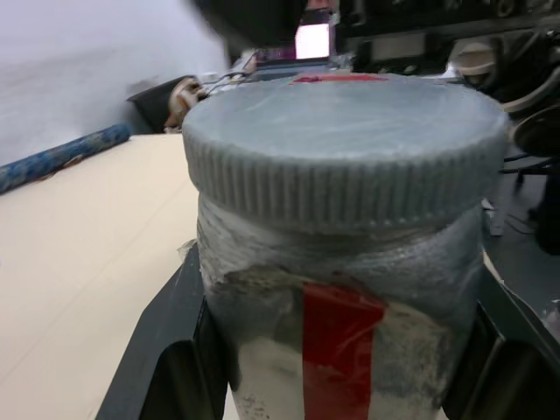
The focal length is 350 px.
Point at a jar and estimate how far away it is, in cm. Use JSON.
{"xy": [343, 184], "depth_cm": 4.9}
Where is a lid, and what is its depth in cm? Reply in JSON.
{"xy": [306, 171], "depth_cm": 4.9}
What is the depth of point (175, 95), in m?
1.015
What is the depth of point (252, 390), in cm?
6.7
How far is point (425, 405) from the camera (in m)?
0.064
